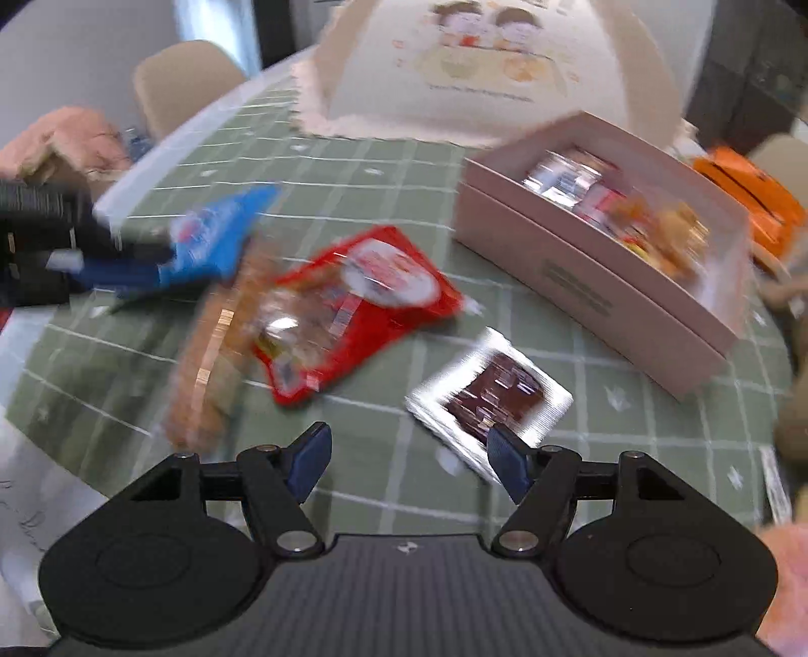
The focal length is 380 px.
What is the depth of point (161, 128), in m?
0.707
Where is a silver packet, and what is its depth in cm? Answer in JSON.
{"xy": [562, 179], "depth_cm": 26.7}
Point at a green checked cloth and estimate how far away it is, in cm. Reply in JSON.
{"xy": [88, 397], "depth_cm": 19.4}
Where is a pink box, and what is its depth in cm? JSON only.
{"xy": [677, 334], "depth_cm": 17.4}
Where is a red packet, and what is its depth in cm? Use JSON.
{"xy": [368, 290], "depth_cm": 21.6}
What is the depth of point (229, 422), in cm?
19.1
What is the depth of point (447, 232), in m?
0.277
